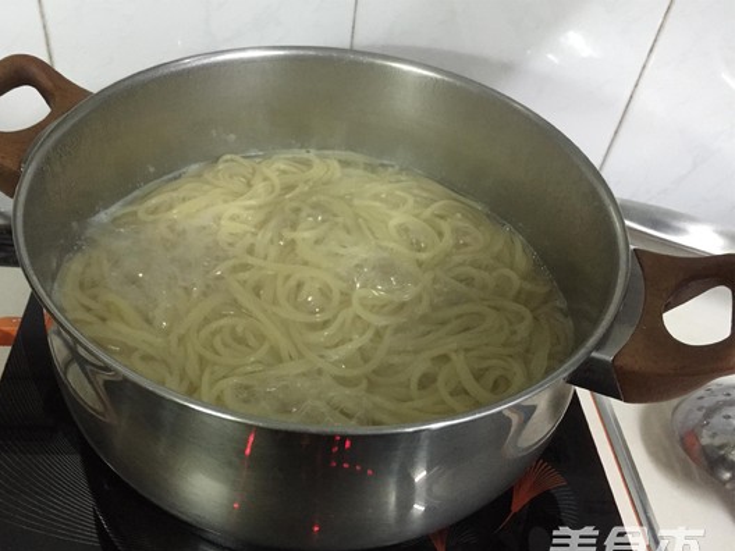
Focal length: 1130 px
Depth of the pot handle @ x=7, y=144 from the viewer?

Somewhere near 46.4 cm.

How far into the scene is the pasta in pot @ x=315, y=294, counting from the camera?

It's about 51.0 cm away.

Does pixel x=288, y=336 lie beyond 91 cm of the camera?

Nope

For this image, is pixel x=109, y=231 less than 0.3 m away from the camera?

Nope

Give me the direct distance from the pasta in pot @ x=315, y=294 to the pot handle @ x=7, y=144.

Estimated: 14.8 cm.

